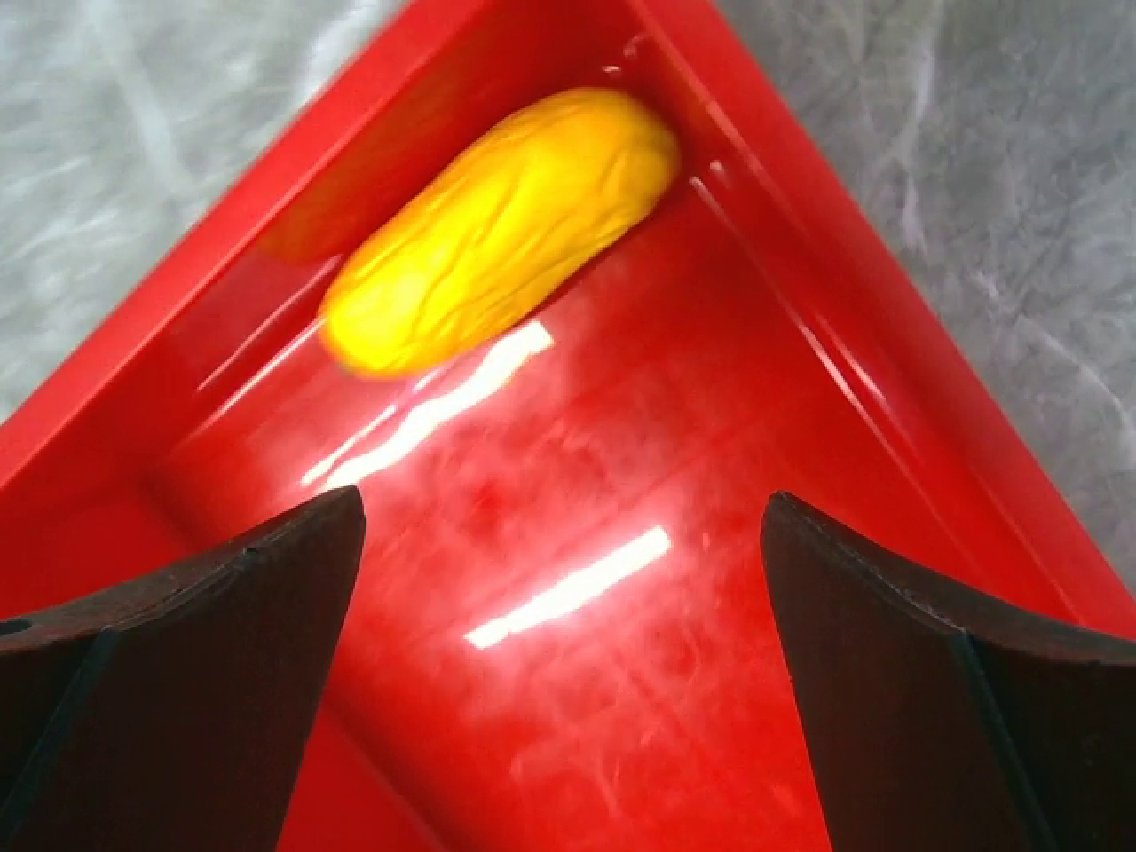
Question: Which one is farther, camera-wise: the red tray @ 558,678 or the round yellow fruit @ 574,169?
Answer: The red tray.

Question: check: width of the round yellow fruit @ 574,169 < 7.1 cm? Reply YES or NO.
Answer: YES.

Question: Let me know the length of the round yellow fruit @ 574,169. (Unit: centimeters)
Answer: 11.7 cm.

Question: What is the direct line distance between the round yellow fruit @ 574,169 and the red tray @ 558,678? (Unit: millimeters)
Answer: 193 mm.

